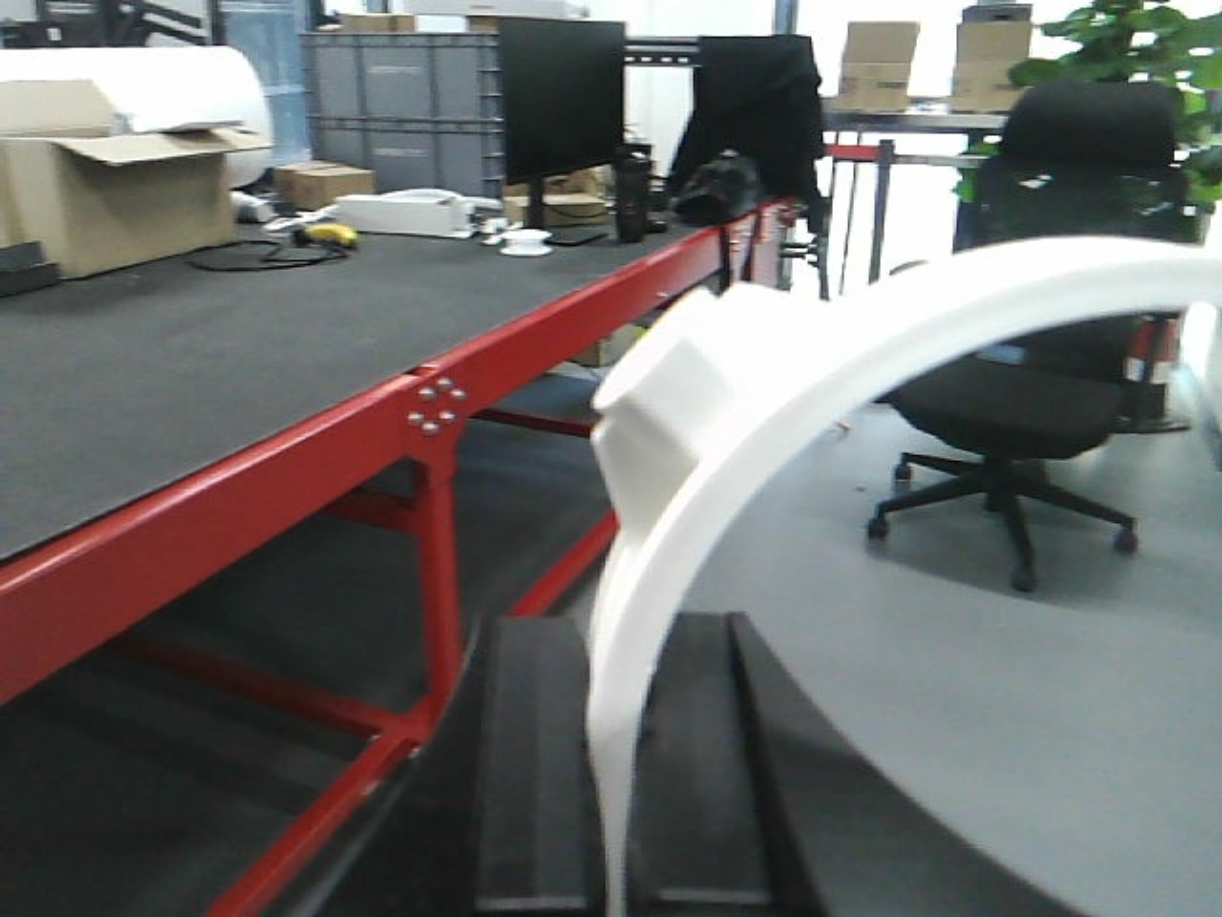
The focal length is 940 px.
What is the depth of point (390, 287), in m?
1.70
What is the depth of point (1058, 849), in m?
1.44
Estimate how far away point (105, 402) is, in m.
1.19
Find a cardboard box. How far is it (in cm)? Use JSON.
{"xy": [875, 67], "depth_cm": 312.5}
